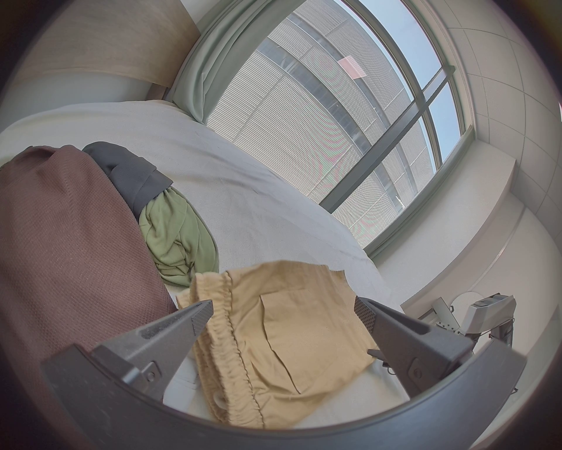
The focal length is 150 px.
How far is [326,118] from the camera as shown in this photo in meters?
1.046

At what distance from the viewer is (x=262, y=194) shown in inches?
21.79

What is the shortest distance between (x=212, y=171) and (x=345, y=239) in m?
0.947

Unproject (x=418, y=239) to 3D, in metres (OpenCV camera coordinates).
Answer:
(1.751, 0.176, 1.513)

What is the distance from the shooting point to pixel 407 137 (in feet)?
3.896

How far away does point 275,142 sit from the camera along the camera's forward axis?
1.088 m

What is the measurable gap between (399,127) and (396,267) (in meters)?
1.630

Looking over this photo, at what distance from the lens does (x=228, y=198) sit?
360mm

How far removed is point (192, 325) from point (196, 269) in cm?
11.2

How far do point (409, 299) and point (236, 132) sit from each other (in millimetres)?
2520

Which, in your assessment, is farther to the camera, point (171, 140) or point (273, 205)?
point (273, 205)

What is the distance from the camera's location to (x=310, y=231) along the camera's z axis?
0.607 metres

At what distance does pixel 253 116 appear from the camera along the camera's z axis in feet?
3.034

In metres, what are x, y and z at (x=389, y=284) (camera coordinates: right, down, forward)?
(1.399, 0.766, 1.619)

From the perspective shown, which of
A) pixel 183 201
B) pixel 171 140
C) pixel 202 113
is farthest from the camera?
pixel 202 113

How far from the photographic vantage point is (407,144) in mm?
1231

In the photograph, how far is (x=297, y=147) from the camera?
3.800 feet

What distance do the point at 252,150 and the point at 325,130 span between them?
62.4cm

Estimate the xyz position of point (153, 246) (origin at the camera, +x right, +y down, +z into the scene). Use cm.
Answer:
(-14.0, 2.3, 13.5)

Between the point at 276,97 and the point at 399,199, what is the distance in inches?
73.58

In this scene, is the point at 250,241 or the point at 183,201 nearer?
the point at 183,201

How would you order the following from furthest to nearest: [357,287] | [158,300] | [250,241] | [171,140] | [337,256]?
[337,256] > [357,287] > [171,140] > [250,241] > [158,300]

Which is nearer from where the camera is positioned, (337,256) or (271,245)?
(271,245)
